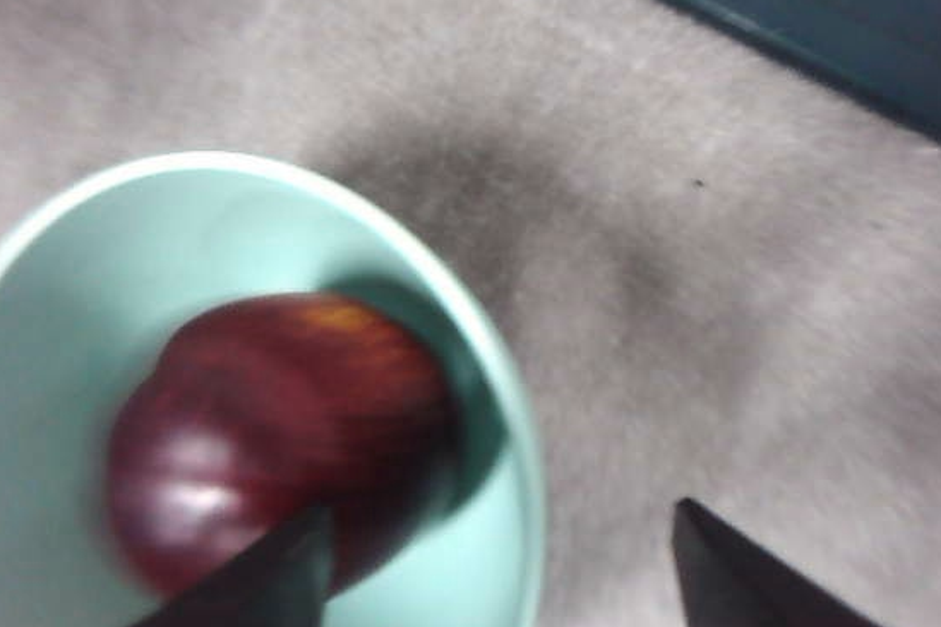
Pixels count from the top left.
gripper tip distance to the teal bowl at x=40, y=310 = 92 mm.
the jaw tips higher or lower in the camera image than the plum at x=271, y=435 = Lower.
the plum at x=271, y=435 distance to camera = 121 mm.
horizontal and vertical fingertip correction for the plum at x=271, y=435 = Left 36 mm / up 15 mm.
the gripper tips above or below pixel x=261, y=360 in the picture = Below.
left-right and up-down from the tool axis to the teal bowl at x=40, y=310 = Left 83 mm / up 27 mm.
